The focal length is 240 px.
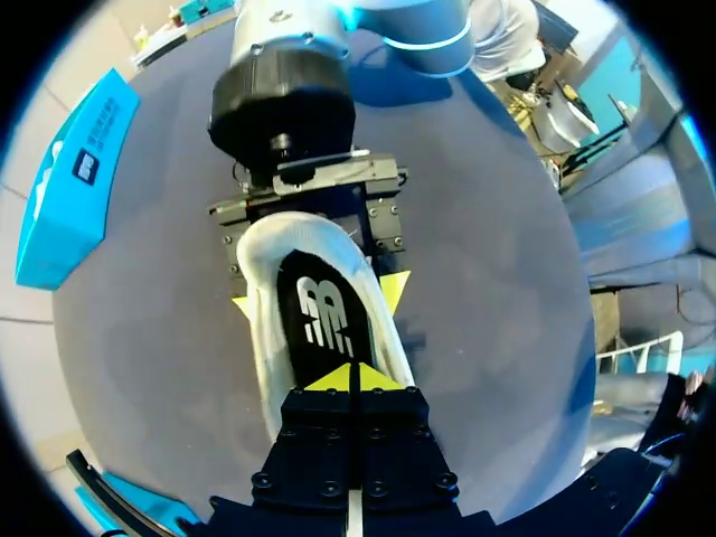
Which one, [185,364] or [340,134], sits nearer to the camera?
[340,134]

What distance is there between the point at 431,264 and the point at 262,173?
0.507 ft

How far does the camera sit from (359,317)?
0.122 metres

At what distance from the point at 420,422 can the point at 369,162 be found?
0.441 feet

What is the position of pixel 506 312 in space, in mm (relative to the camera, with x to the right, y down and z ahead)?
(149, 38, 199)

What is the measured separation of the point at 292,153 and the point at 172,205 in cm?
19.9

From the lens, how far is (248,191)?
0.457 feet

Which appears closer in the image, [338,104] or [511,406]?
[338,104]

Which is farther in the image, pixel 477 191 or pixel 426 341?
pixel 477 191

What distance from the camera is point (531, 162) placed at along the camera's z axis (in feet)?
0.754

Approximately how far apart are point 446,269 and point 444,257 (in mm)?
10

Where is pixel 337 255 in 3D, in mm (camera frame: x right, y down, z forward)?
(-8, -7, 96)

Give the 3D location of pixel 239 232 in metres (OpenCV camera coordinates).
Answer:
(-0.076, -0.027, 0.141)

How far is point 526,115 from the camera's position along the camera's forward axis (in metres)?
1.219

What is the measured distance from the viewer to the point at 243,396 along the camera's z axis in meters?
0.178

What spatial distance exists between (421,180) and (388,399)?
7.91 inches

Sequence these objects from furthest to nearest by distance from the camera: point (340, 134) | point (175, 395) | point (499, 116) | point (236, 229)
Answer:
point (499, 116), point (175, 395), point (236, 229), point (340, 134)

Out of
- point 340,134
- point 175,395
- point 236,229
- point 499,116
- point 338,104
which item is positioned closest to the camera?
point 338,104

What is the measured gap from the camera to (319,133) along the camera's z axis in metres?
0.096

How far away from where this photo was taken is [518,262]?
20.7cm

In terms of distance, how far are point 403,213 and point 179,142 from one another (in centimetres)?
30.9

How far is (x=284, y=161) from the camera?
0.401 feet

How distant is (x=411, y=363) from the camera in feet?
0.622
